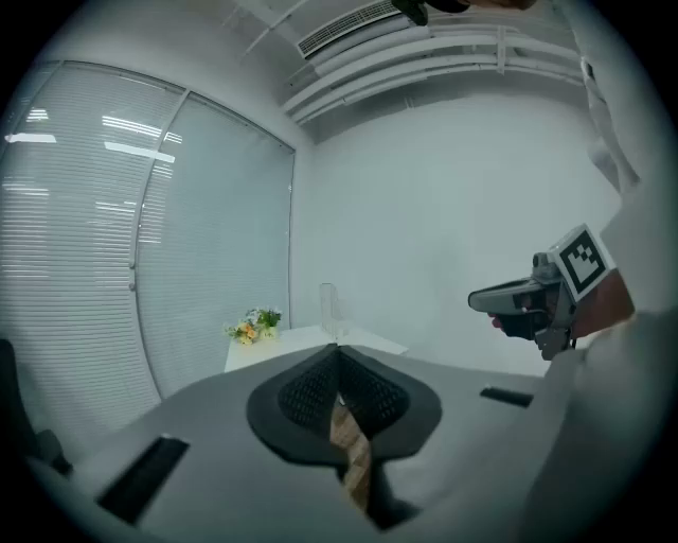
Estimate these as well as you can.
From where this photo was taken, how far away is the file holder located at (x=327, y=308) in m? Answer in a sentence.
The file holder located at (x=327, y=308) has a depth from the camera of 0.950 metres.
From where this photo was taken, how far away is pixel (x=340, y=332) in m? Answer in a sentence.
Pixel (x=340, y=332) has a depth from the camera of 0.801 metres.
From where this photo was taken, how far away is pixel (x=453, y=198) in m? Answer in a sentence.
Pixel (x=453, y=198) has a depth from the camera of 0.962 metres.
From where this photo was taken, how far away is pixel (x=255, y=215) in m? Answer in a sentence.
Pixel (x=255, y=215) has a depth from the camera of 1.127 metres.
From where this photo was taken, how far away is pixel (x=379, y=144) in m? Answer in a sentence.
Pixel (x=379, y=144) has a depth from the camera of 1.284 metres.
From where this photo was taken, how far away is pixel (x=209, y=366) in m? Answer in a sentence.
Pixel (x=209, y=366) has a depth from the camera of 0.775 metres.
